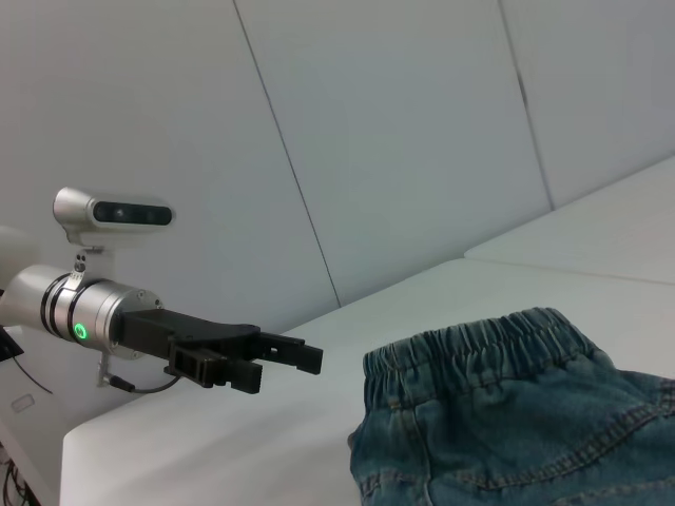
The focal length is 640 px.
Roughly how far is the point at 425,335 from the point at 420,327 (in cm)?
31.8

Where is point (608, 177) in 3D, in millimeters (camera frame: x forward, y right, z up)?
(1087, 446, 131)

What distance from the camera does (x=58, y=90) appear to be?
2.524ft

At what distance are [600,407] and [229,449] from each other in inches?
13.59

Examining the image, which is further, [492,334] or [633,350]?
[633,350]

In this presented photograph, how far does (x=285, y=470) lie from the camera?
0.519 meters

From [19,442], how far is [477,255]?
57.29 inches

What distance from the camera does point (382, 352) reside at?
0.430 m

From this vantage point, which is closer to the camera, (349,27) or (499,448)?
(499,448)

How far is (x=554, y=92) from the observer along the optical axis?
1024mm

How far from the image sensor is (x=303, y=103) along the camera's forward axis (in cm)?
89.1

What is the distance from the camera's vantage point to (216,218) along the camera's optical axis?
0.864 metres

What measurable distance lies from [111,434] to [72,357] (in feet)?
0.416

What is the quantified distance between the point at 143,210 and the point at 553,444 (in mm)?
358

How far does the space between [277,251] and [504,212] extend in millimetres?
378

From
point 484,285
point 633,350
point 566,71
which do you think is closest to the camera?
point 633,350

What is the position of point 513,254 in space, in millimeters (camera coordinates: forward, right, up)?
(896, 236, 0)

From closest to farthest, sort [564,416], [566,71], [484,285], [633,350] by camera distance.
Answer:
[564,416] < [633,350] < [484,285] < [566,71]

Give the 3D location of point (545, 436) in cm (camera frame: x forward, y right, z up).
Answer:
(38.7, 12.1, -11.0)

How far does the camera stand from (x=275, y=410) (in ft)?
2.108

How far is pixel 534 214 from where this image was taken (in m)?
1.046

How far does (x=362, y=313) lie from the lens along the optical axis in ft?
2.834

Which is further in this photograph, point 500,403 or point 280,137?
point 280,137
